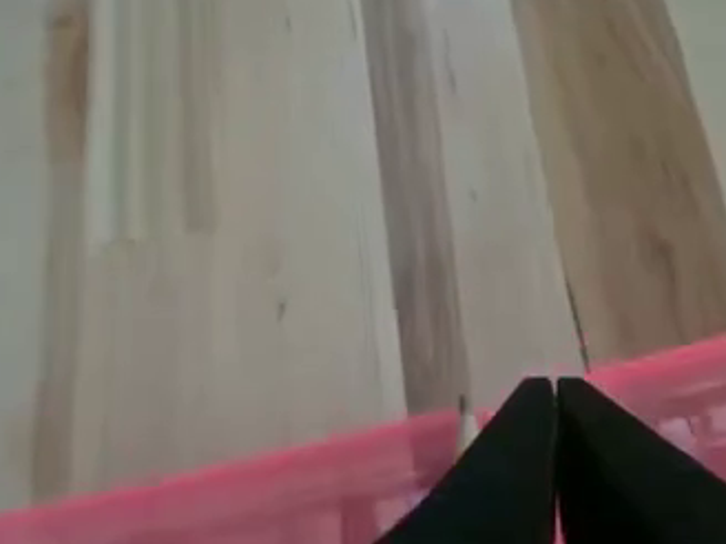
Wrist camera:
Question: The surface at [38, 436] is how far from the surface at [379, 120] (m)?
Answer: 0.122 m

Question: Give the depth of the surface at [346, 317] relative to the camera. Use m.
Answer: 0.187 m

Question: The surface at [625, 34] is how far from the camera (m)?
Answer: 0.192 m

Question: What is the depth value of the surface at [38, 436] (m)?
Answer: 0.200 m

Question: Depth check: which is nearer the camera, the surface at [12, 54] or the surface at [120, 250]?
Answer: the surface at [120, 250]

